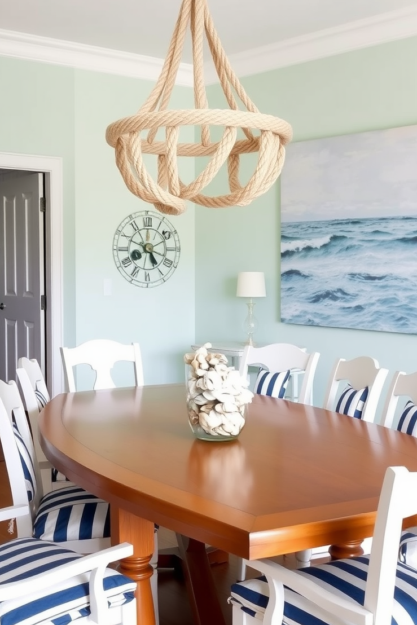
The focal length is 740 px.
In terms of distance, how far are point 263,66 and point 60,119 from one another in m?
1.53

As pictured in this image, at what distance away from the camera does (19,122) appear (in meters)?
5.14

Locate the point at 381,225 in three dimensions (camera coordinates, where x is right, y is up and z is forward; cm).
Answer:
(109, 55, 470)

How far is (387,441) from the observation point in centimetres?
249

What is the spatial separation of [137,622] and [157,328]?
3925 millimetres

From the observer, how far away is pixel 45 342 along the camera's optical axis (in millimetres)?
5612

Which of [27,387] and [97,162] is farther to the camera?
[97,162]

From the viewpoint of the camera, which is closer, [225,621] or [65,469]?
[65,469]

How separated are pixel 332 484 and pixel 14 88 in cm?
409

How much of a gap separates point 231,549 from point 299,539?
0.15 meters

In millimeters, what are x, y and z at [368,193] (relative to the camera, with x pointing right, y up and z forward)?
(1022, 758, 4760)

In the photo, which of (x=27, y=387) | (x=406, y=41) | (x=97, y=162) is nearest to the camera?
(x=27, y=387)

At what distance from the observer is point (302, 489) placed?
190cm

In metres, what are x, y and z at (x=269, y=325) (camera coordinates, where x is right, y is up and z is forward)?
(0.45, -0.10, 5.56)

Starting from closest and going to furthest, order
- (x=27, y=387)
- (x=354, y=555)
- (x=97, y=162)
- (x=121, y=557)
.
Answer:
(x=121, y=557), (x=354, y=555), (x=27, y=387), (x=97, y=162)

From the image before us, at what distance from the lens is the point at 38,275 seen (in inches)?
220

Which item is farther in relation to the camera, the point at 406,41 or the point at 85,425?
the point at 406,41

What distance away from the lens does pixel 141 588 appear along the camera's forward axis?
2110mm

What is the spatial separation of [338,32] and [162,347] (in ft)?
8.86

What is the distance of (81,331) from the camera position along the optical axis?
5.54 meters

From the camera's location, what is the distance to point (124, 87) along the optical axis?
5.64 meters

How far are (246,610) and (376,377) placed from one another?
1402 mm

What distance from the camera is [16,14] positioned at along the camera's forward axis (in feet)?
15.0
